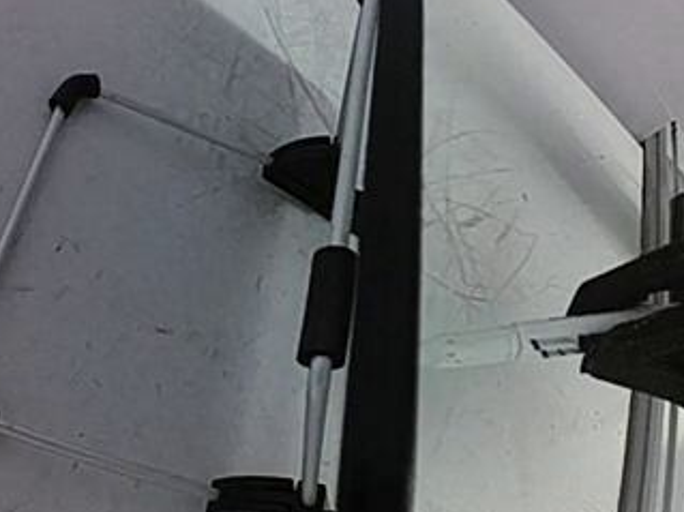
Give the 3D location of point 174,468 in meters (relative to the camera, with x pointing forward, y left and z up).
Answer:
(0.252, 0.060, -0.077)

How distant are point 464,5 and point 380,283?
1.745ft

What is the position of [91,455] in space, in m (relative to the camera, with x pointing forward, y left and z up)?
(0.235, 0.086, -0.069)

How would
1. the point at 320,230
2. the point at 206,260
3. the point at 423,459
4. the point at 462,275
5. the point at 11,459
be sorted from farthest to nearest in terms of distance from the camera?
the point at 462,275 > the point at 320,230 > the point at 423,459 > the point at 206,260 > the point at 11,459

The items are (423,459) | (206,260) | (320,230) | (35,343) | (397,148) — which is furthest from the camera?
(320,230)

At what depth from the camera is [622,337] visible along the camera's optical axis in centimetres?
17.2

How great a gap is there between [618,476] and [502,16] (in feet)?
1.295

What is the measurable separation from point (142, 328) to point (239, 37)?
0.589 feet

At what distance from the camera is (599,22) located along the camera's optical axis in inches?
24.94

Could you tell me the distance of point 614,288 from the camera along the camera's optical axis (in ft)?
0.590

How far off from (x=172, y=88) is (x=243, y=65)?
0.051 meters

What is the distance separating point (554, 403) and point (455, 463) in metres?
0.097

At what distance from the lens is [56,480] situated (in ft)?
0.732

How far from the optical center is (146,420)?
0.253 metres

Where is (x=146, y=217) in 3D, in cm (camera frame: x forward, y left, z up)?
(29.1, 8.0, 1.5)

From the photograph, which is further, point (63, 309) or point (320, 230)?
point (320, 230)

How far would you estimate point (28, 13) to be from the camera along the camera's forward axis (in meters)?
0.294

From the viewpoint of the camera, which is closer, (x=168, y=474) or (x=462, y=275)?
(x=168, y=474)

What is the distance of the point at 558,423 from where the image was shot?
0.398m

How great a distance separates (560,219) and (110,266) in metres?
0.336

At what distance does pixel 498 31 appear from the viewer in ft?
1.896

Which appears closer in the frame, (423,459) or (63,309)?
(63,309)

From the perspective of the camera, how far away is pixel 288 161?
1.124ft
